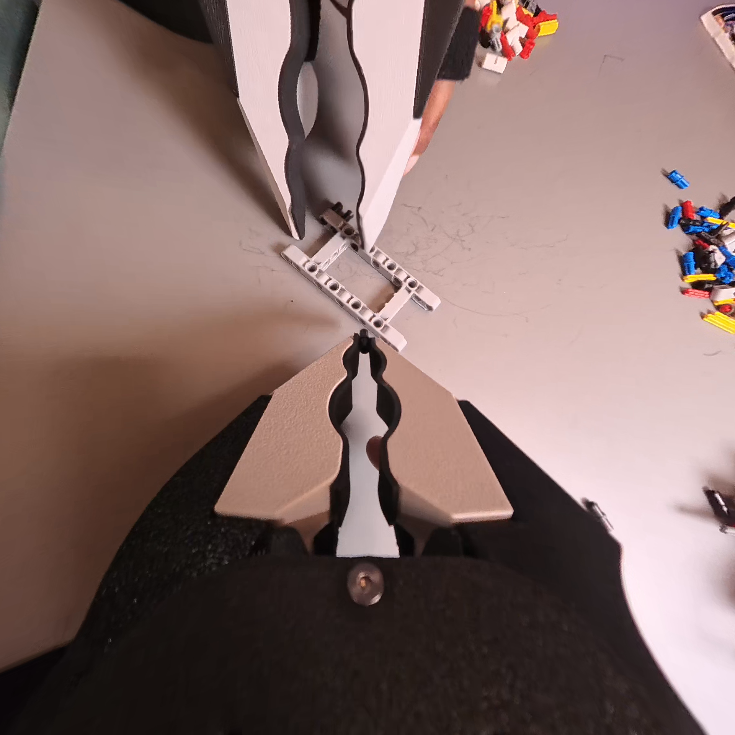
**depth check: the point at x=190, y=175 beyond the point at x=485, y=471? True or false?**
true

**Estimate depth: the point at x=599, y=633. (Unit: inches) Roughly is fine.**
roughly 2 inches

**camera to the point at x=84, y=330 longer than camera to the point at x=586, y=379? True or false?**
false

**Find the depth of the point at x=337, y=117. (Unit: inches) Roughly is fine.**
roughly 8 inches

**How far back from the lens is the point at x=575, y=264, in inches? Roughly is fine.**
roughly 8 inches

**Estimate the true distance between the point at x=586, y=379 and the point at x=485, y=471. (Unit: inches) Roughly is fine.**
roughly 6 inches

